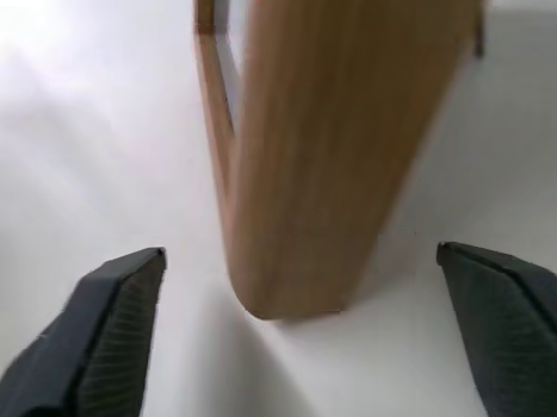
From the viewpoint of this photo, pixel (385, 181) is 77 mm away.
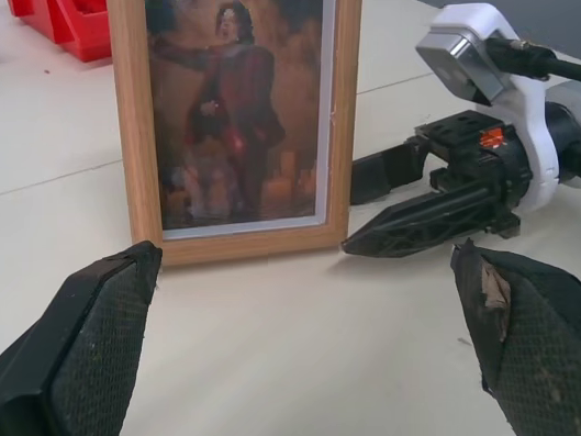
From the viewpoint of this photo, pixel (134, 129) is 198 mm away.
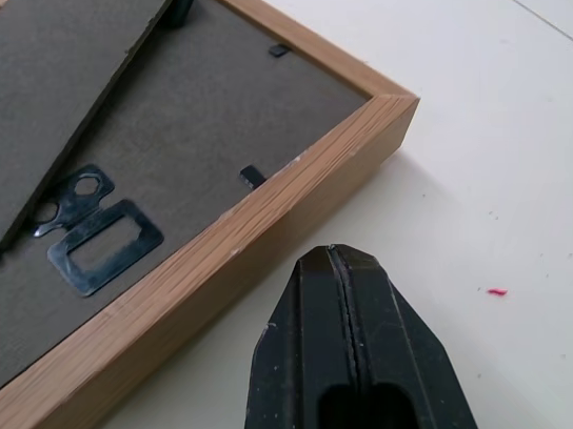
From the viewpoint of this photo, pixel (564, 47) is 178 mm away.
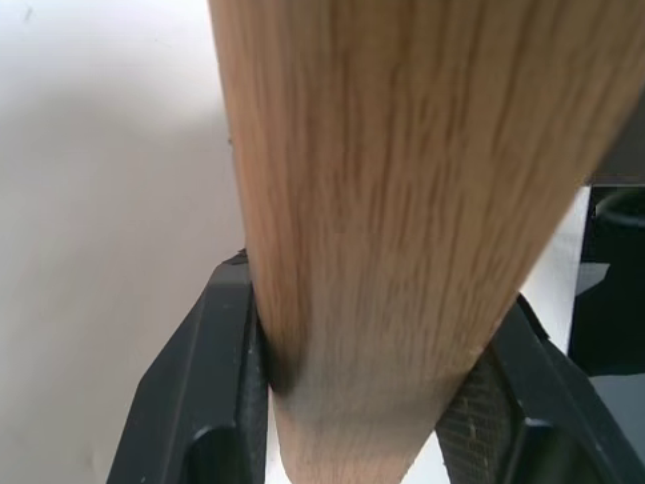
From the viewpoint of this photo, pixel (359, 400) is 73 mm away.
